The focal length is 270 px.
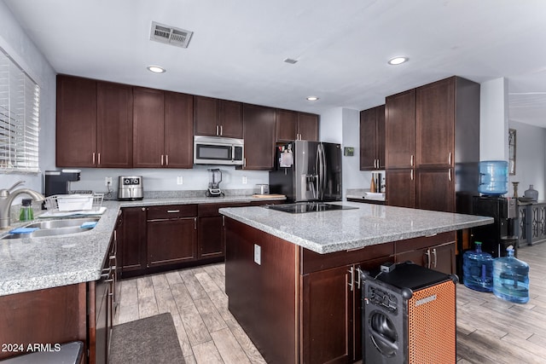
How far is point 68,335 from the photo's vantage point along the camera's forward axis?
883 mm

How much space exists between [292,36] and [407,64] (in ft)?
4.36

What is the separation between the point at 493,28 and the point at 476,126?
1482 mm

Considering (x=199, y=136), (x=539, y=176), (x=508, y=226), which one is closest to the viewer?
(x=508, y=226)

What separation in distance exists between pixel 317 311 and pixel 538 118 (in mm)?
6383

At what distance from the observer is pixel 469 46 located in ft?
7.72

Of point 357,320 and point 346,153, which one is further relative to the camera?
point 346,153

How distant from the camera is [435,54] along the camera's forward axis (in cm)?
250

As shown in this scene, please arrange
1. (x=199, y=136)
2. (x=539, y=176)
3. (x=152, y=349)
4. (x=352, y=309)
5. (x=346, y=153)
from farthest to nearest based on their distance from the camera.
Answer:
1. (x=539, y=176)
2. (x=346, y=153)
3. (x=199, y=136)
4. (x=152, y=349)
5. (x=352, y=309)

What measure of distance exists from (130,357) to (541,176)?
26.5ft

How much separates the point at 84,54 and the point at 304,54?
2.09 metres

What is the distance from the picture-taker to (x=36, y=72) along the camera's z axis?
2363 mm

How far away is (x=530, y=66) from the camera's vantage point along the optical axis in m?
2.78

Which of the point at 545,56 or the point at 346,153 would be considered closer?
the point at 545,56

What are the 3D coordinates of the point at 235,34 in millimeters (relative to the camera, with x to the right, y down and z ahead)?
(-312, -1213, 2195)

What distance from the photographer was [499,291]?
2.62 metres

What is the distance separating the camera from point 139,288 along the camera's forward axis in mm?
2867

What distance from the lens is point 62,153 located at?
3061 millimetres

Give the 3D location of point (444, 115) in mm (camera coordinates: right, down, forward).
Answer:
(1987, -769, 3088)

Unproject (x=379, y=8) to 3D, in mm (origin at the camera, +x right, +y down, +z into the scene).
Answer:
(735, -1199, 1850)

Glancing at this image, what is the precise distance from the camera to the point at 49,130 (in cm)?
284

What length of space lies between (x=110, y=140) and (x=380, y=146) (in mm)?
3922

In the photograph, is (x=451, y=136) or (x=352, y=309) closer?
(x=352, y=309)
